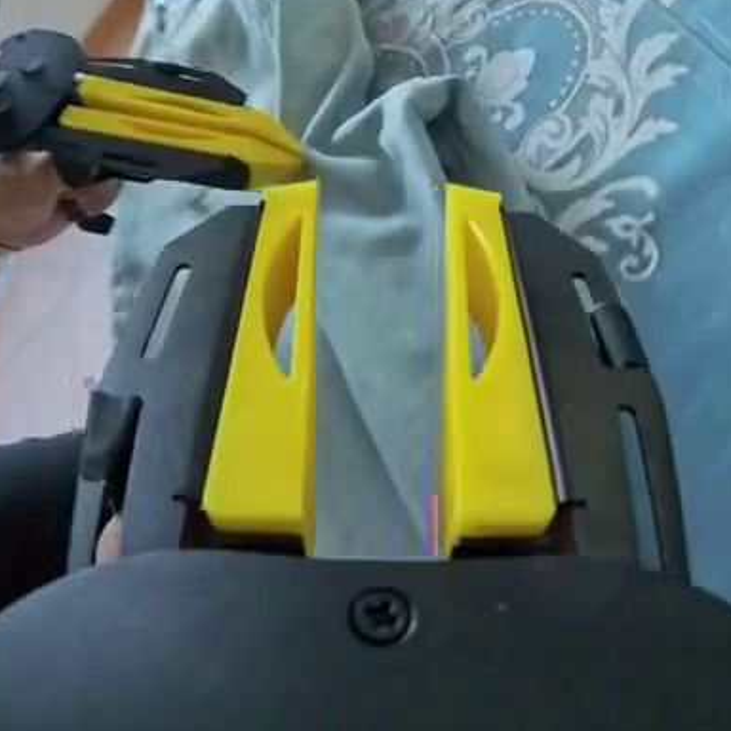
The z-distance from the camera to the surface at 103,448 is 7 cm.
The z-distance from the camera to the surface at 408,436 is 22 cm.
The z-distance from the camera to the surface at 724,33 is 16 cm.
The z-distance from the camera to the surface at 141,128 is 21 cm.
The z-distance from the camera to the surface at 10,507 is 38 cm.
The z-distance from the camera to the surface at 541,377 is 8 cm.
